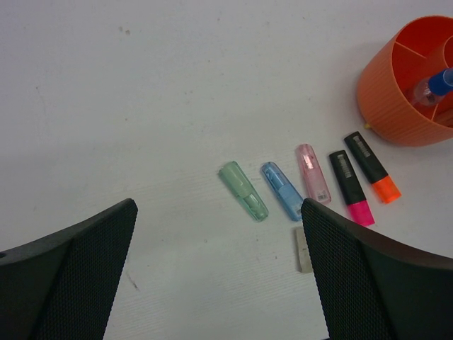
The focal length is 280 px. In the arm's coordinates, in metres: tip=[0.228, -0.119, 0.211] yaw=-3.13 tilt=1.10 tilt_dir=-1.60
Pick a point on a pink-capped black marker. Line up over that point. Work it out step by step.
Pink-capped black marker: at (351, 188)
Spot straight below the gripper: (208, 233)
Offset right in the image ≈ 0.188 m
Offset up in the image ≈ 0.058 m
Image right, in the arm's axes = (cos(yaw), sin(yaw)) = (cos(-3.13), sin(-3.13)) = (-1.000, -0.012)
Image up, in the arm's axes = (-sin(yaw), cos(yaw)) = (0.012, -1.000)
Move = offset right * image right + offset up * image up = 0.188 * (-1.000, -0.012) + 0.058 * (0.012, -1.000) = (-0.187, -0.060) m
Target = tip + move = (0.228, -0.119) + (-0.187, -0.060) = (0.041, -0.179) m
Distance to move = sqrt((-0.187)^2 + (-0.060)^2) = 0.196 m
Lined up already (within 0.02 m)? 0.196 >= 0.02, so no
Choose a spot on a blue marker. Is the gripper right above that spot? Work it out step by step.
Blue marker: at (282, 190)
Spot straight below the gripper: (208, 233)
Offset right in the image ≈ 0.094 m
Offset up in the image ≈ 0.053 m
Image right, in the arm's axes = (cos(yaw), sin(yaw)) = (cos(-3.13), sin(-3.13)) = (-1.000, -0.012)
Image up, in the arm's axes = (-sin(yaw), cos(yaw)) = (0.012, -1.000)
Move = offset right * image right + offset up * image up = 0.094 * (-1.000, -0.012) + 0.053 * (0.012, -1.000) = (-0.093, -0.054) m
Target = tip + move = (0.228, -0.119) + (-0.093, -0.054) = (0.135, -0.173) m
Distance to move = sqrt((-0.093)^2 + (-0.054)^2) = 0.108 m
Lined up (within 0.02 m)? 0.108 >= 0.02, so no
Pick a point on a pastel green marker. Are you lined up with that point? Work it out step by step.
Pastel green marker: at (243, 190)
Spot straight below the gripper: (208, 233)
Offset right in the image ≈ 0.043 m
Offset up in the image ≈ 0.052 m
Image right, in the arm's axes = (cos(yaw), sin(yaw)) = (cos(-3.13), sin(-3.13)) = (-1.000, -0.012)
Image up, in the arm's axes = (-sin(yaw), cos(yaw)) = (0.012, -1.000)
Move = offset right * image right + offset up * image up = 0.043 * (-1.000, -0.012) + 0.052 * (0.012, -1.000) = (-0.042, -0.053) m
Target = tip + move = (0.228, -0.119) + (-0.042, -0.053) = (0.186, -0.172) m
Distance to move = sqrt((-0.042)^2 + (-0.053)^2) = 0.068 m
Lined up (within 0.02 m)? 0.068 >= 0.02, so no
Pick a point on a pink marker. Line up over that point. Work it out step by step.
Pink marker: at (313, 173)
Spot straight below the gripper: (208, 233)
Offset right in the image ≈ 0.136 m
Offset up in the image ≈ 0.076 m
Image right, in the arm's axes = (cos(yaw), sin(yaw)) = (cos(-3.13), sin(-3.13)) = (-1.000, -0.012)
Image up, in the arm's axes = (-sin(yaw), cos(yaw)) = (0.012, -1.000)
Move = offset right * image right + offset up * image up = 0.136 * (-1.000, -0.012) + 0.076 * (0.012, -1.000) = (-0.135, -0.078) m
Target = tip + move = (0.228, -0.119) + (-0.135, -0.078) = (0.093, -0.197) m
Distance to move = sqrt((-0.135)^2 + (-0.078)^2) = 0.156 m
Lined up already (within 0.02 m)? 0.156 >= 0.02, so no
